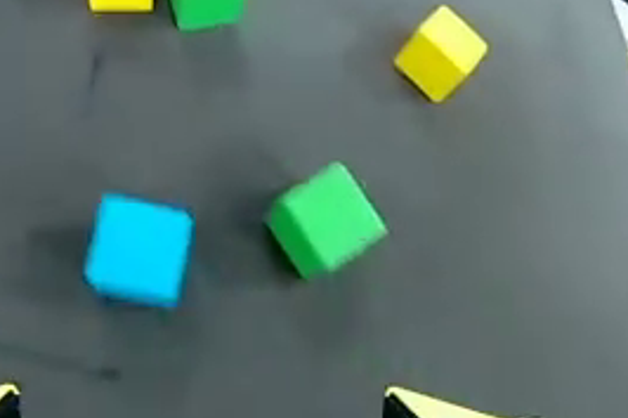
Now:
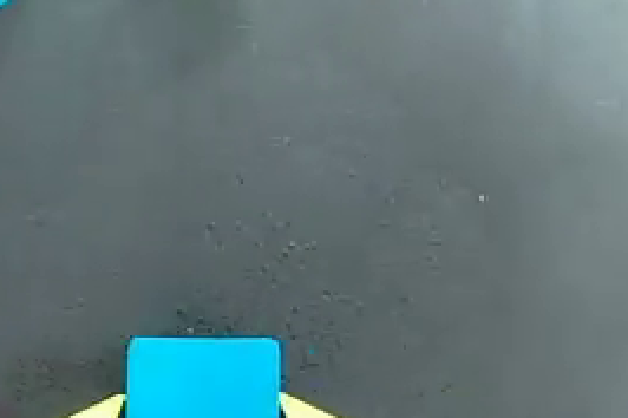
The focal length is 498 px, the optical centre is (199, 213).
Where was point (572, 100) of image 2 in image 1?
[578, 297]
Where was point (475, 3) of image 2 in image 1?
[518, 231]
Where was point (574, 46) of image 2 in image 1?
[585, 240]
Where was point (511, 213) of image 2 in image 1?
[527, 408]
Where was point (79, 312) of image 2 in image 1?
out of view
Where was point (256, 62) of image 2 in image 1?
[372, 343]
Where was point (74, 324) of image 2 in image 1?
out of view
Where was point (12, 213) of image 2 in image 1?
out of view
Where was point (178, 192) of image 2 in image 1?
out of view
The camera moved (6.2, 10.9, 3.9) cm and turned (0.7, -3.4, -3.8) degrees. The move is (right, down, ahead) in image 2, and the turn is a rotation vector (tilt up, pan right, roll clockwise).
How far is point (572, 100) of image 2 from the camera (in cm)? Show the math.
In image 1: (578, 297)
Lens distortion: too large to triangulate
Estimated depth ≈ 15.9 cm
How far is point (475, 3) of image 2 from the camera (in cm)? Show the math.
In image 1: (518, 231)
Lens distortion: too large to triangulate
Estimated depth ≈ 16.8 cm
